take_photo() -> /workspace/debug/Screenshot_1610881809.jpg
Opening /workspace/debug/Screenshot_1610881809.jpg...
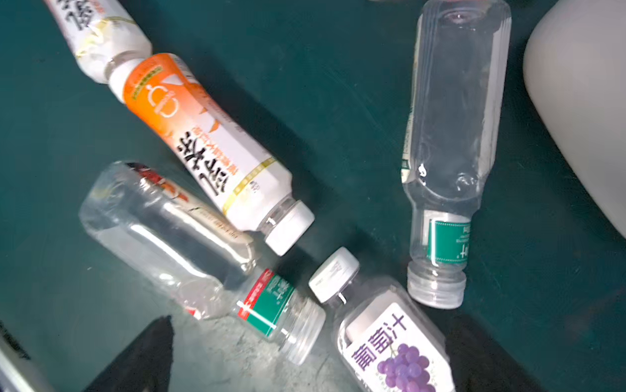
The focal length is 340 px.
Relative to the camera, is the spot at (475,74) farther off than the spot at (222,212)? no
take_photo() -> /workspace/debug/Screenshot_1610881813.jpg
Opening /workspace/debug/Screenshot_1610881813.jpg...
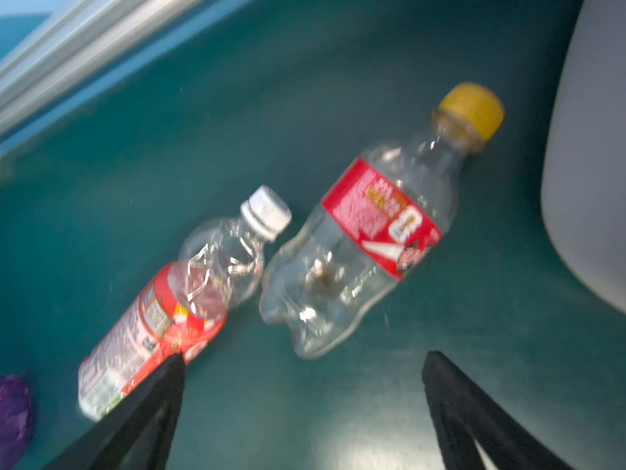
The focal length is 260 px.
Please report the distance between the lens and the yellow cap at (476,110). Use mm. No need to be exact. 123 mm
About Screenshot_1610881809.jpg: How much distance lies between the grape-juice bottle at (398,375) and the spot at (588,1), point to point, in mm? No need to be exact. 257 mm
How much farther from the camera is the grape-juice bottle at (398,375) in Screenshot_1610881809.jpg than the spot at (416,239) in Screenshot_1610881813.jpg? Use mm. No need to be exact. 129 mm
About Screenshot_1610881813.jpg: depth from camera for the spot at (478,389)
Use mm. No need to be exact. 79 mm
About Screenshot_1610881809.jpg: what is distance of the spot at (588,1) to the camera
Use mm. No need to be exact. 192 mm
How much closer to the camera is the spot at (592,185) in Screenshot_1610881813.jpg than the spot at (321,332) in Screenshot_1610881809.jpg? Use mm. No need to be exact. 183 mm
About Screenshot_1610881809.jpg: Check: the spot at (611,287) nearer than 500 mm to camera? yes
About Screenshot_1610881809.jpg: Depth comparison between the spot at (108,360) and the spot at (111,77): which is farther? the spot at (108,360)
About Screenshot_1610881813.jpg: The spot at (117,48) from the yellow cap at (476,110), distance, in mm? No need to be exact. 277 mm
